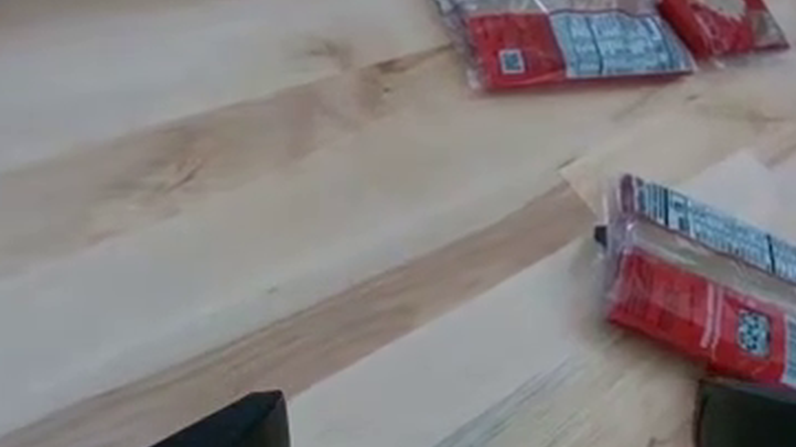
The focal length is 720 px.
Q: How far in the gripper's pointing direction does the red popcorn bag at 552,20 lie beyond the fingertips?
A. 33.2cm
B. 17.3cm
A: A
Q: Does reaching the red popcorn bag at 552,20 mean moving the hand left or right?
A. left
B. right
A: B
